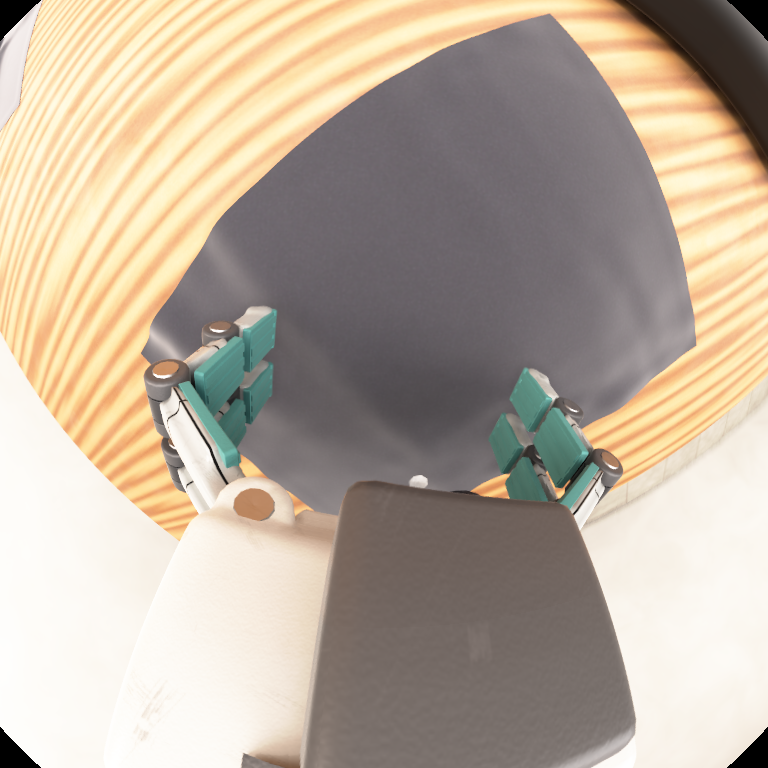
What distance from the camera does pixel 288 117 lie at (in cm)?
11.2

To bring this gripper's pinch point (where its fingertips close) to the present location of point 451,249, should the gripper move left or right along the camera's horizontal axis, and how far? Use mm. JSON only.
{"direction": "right", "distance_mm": 30}

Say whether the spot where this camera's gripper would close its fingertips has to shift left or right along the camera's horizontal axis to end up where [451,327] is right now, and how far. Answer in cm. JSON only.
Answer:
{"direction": "right", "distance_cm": 3.3}

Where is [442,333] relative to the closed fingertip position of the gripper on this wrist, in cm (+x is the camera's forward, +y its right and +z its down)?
(2.2, 2.8, -2.7)

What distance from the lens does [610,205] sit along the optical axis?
0.406 ft

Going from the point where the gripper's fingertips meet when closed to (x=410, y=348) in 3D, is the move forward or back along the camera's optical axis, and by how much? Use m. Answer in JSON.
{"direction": "forward", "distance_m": 0.028}

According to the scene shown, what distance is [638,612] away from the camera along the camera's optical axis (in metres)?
0.91

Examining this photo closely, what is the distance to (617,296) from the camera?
0.15 meters

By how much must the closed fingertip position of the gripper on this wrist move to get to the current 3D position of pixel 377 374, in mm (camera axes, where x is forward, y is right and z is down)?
(36, -9, -4)

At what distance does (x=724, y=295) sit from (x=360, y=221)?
0.29 meters

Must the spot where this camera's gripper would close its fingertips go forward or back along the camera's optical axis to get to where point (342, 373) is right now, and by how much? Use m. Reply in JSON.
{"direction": "forward", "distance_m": 0.035}

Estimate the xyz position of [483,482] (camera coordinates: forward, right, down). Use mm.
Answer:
(234, 81, 80)

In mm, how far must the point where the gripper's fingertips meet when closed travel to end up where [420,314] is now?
43

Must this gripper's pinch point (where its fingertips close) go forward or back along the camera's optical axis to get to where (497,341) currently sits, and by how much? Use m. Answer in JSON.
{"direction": "forward", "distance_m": 0.022}

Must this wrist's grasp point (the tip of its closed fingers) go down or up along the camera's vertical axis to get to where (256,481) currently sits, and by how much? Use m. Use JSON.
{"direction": "down", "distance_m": 0.021}

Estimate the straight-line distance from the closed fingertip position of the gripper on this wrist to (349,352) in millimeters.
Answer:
41

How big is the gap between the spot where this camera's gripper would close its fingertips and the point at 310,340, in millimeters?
58

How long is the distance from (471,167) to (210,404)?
15.5 centimetres

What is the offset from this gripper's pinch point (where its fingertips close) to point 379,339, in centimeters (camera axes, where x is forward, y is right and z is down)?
(2.6, -0.8, -2.4)

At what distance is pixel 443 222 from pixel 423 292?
39 mm
